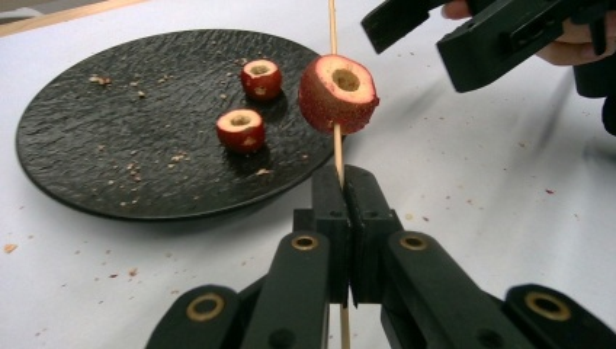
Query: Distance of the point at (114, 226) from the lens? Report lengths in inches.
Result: 6.6
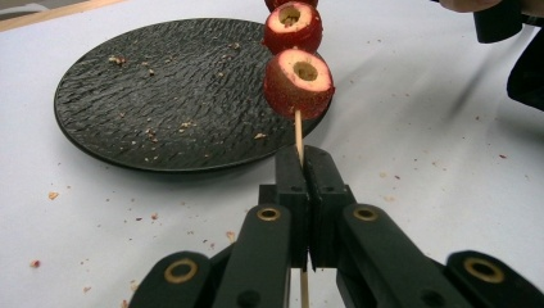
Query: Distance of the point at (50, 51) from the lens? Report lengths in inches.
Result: 10.9
